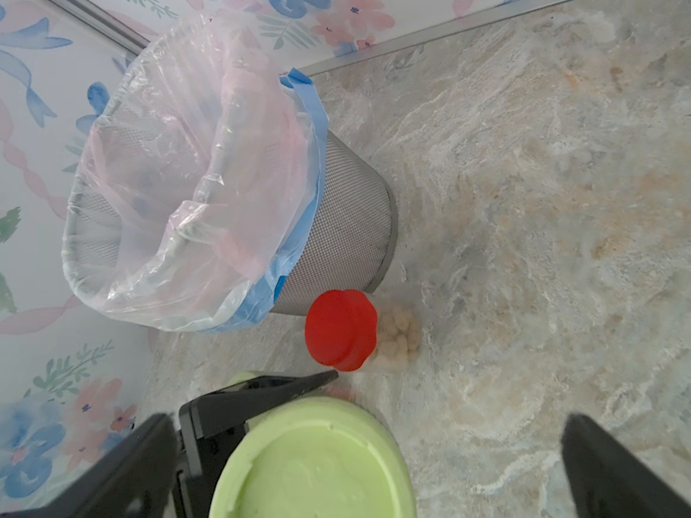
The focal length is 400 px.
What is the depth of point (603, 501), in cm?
7.9
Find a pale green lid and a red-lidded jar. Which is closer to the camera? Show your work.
Pale green lid: pixel (314, 499), depth ≈ 15.1 cm
Red-lidded jar: pixel (361, 333), depth ≈ 36.5 cm
Compare the depths: 15.1 < 36.5
Closer to the camera: pale green lid
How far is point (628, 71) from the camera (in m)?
0.419
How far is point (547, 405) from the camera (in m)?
0.370
